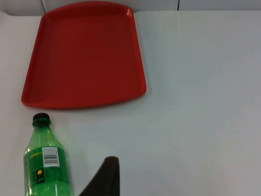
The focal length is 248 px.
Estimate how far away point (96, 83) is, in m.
0.546
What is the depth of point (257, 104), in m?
0.492
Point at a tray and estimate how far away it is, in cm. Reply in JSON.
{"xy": [86, 53], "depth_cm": 61.5}
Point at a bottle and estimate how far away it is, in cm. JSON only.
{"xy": [45, 164], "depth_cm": 37.1}
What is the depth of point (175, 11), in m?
0.726
